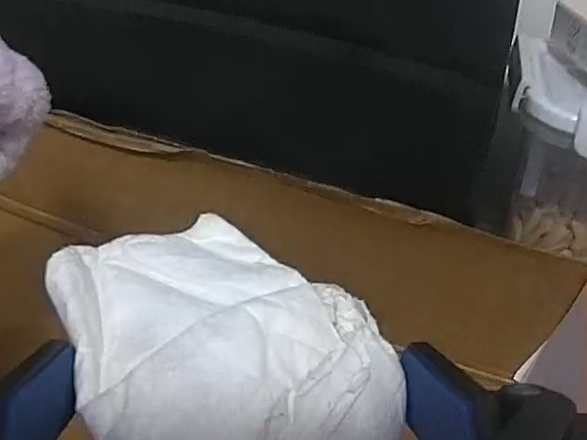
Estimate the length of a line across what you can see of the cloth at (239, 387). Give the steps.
True size ≈ 6.2 cm
Edge pixels: (87, 424), (392, 351)
Apparent size = √((392 - 87)² + (424 - 351)²) = 314 px
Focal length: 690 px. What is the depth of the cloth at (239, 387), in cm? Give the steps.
Depth = focal length × true size / apparent size = 690 × 6.2 / 314 = 13.6 cm
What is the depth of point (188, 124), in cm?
30.4
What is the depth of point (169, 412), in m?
0.123
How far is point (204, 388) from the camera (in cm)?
12.6
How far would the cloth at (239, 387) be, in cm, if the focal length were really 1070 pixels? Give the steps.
Depth = focal length × true size / apparent size = 1070 × 6.2 / 314 = 21.1 cm
